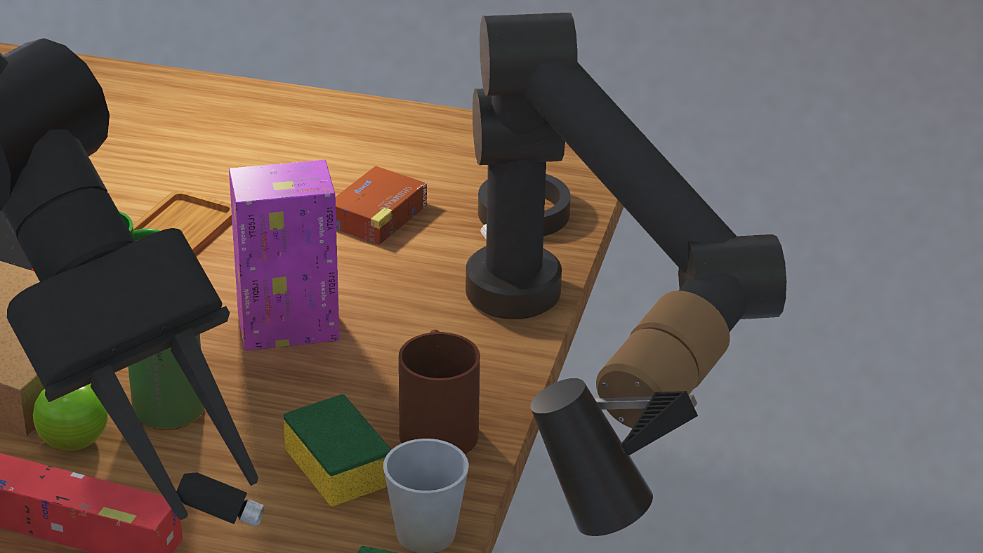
[INFO] less depth (the point at x=502, y=530 vs the sponge at x=336, y=449): the sponge at x=336, y=449
[INFO] camera range to the point at x=668, y=268: 3.73 m
[INFO] proximity winner the cup at x=425, y=492 vs the point at x=749, y=144: the cup at x=425, y=492
